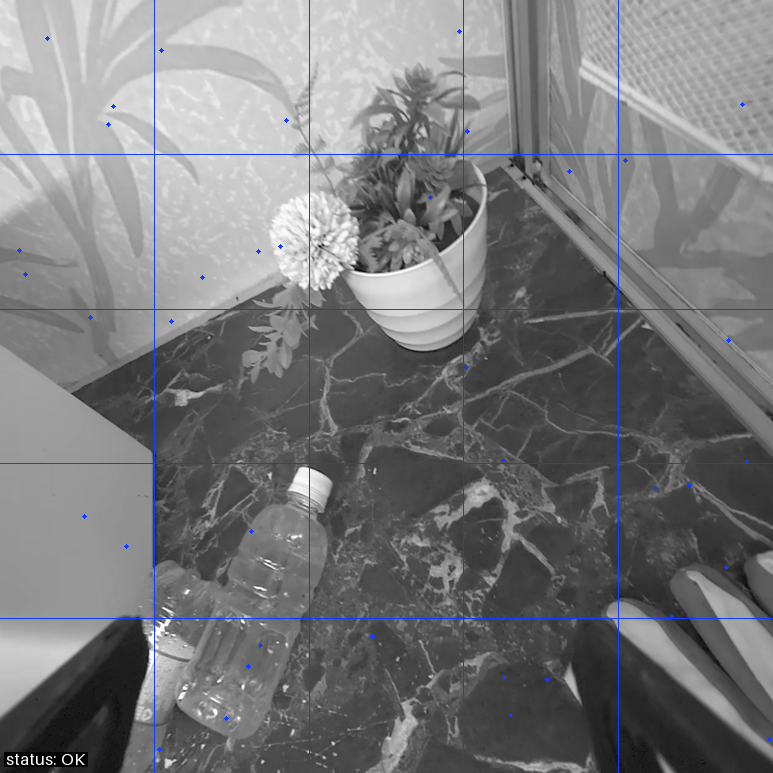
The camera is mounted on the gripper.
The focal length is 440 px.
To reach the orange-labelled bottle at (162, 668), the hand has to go left.
